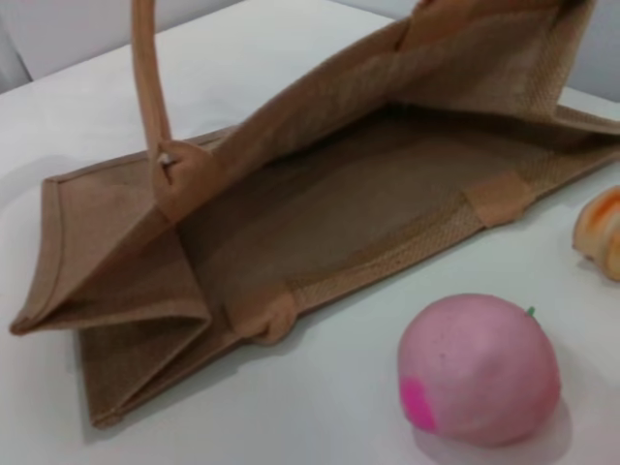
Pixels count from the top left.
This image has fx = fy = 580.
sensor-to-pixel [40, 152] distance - 59.6 cm.
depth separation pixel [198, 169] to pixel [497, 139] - 13.6 cm.
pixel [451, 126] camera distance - 43.8 cm.
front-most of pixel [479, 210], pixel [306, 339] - Pixel [306, 339].
